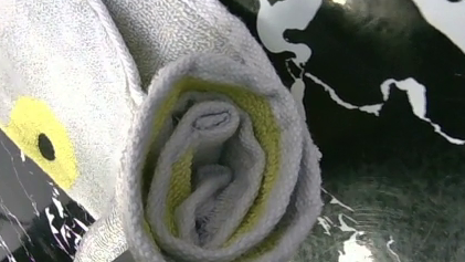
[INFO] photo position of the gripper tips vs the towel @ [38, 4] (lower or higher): Lower.
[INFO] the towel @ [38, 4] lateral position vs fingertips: 0.059 m to the left.
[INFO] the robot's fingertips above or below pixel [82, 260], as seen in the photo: Above.
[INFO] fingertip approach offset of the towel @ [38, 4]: 0.070 m.
